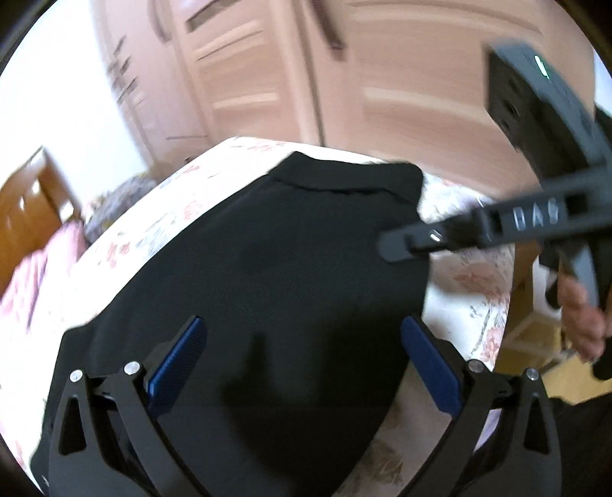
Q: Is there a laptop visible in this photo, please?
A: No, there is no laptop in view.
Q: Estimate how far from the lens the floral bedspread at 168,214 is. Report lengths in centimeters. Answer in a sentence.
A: The estimated depth of the floral bedspread at 168,214 from the camera is 31.3 centimeters.
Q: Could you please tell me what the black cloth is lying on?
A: A floral bedspread
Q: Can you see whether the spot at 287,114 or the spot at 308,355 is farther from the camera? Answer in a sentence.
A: Between the spot at 287,114 and the spot at 308,355, the greater distance from the camera belongs to the spot at 287,114.
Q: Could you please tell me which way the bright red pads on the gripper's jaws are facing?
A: The pads are blue, not red.
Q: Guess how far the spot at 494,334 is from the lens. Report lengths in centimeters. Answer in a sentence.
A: Looking through the camera, the spot at 494,334 is about 12.8 centimeters away.
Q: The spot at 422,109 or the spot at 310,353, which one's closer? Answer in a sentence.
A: In the depth comparison of the spot at 310,353 and the spot at 422,109, the closer one is the spot at 310,353.
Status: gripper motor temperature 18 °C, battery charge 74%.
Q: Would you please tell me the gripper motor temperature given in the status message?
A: 18 °C
